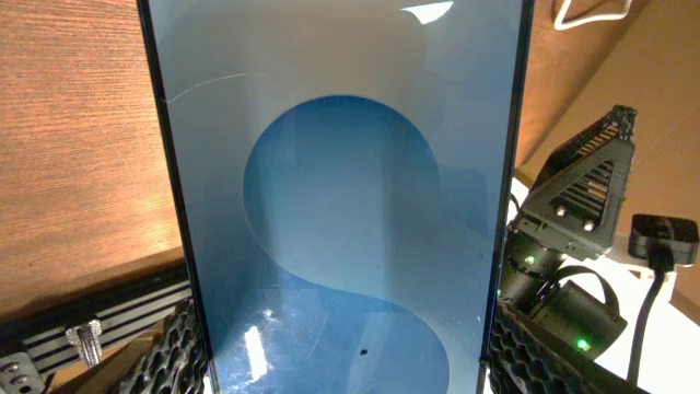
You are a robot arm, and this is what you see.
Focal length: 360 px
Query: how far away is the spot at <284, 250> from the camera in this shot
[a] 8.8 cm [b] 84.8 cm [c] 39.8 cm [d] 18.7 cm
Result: a
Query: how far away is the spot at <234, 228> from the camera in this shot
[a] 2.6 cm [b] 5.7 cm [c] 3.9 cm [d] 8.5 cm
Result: d
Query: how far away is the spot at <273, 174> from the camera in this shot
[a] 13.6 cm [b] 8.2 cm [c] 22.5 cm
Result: b
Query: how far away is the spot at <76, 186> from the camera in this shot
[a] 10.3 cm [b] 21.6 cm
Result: b
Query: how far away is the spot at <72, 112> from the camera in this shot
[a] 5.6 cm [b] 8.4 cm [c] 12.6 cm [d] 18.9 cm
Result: d
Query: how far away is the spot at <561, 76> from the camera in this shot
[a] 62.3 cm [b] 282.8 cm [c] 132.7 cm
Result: a
